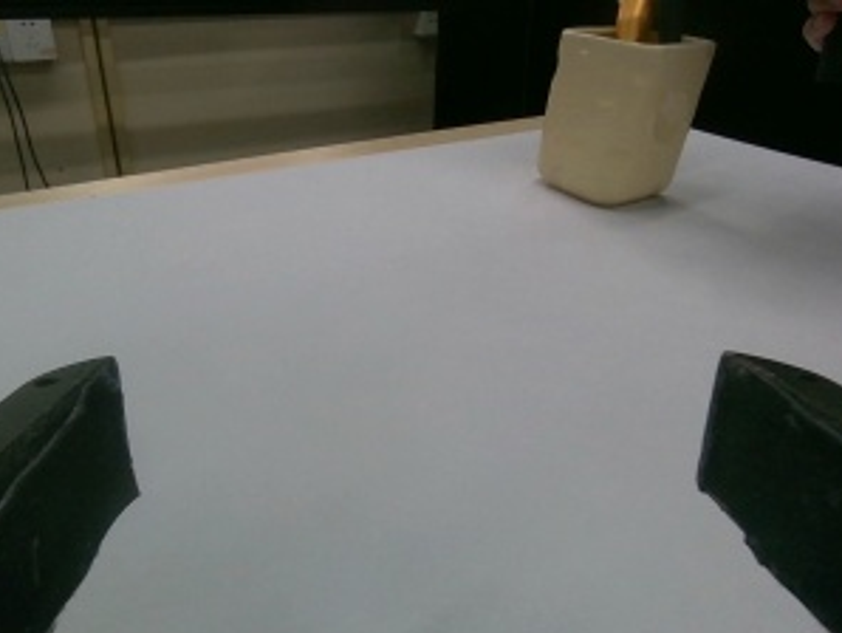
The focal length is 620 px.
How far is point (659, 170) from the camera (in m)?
0.437
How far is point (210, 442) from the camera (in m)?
0.226
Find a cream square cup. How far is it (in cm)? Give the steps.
Location: (625, 91)
Opposite edges: (603, 205), (638, 42)
Apparent span = √((638 − 603)² + (205 − 42)²) = 167 px
True span ≈ 10.5 cm
Distance from the camera = focal length × true span / apparent span = 620 × 10.5 / 167 = 39.0 cm
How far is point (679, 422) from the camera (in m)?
0.246
